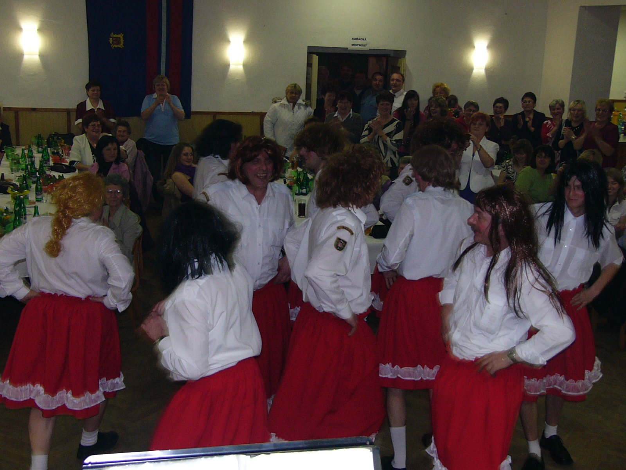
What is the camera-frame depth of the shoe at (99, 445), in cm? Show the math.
Edges: (76, 454), (118, 435)
Actual size parallel to the image plane ≈ 26.4 cm
Size in pixels = √((118 − 76)² + (454 − 435)²) = 46 px
Focal length ≈ 870 px
Distance = focal length × actual size ÷ size in pixels = 870 × 26.4 ÷ 46 = 499.3 cm
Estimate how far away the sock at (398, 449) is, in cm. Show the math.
Edges: (397, 427), (398, 468)
Actual size parallel to the image plane ≈ 22.8 cm
Size in pixels = √((398 − 397)² + (468 − 427)²) = 41 px
Distance = focal length × actual size ÷ size in pixels = 870 × 22.8 ÷ 41 = 483.8 cm
